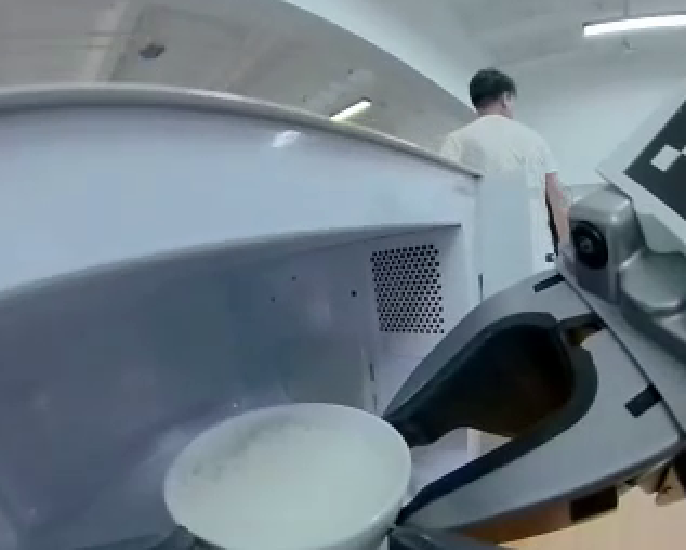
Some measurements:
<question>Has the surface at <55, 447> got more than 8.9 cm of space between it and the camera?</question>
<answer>Yes</answer>
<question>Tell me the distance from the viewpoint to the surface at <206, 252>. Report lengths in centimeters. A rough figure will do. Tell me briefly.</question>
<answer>Its depth is about 7 cm.</answer>
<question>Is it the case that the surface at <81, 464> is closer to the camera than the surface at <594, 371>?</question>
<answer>No</answer>
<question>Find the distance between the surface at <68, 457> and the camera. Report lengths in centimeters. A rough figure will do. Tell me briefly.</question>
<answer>Depth: 20 cm.</answer>
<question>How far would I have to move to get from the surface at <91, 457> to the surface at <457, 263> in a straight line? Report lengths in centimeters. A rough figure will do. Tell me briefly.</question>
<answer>roughly 35 cm</answer>
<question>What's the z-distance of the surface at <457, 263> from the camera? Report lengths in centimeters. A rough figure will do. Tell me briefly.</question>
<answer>About 20 cm from the camera.</answer>
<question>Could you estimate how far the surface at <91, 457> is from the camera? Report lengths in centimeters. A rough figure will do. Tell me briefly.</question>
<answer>The camera is 22 cm from the surface at <91, 457>.</answer>
